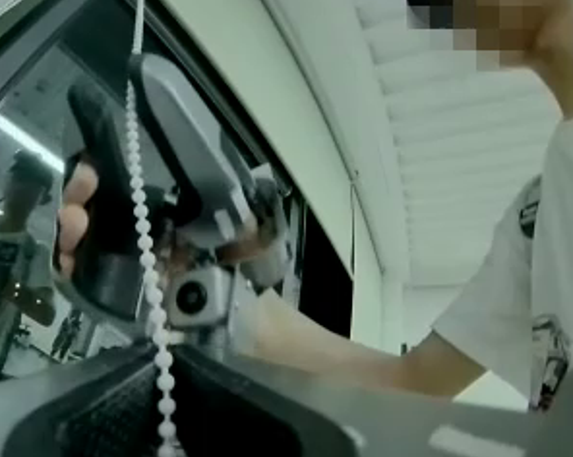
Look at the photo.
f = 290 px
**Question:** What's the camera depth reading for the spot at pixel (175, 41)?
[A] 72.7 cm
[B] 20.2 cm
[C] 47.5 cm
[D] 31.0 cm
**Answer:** [C] 47.5 cm

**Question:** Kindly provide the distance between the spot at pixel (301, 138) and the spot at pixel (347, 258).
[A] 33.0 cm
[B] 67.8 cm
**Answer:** [B] 67.8 cm

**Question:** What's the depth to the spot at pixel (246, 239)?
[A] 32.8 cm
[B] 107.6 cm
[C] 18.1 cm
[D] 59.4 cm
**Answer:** [C] 18.1 cm

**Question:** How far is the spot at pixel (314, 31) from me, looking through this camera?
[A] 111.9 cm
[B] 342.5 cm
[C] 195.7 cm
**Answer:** [A] 111.9 cm

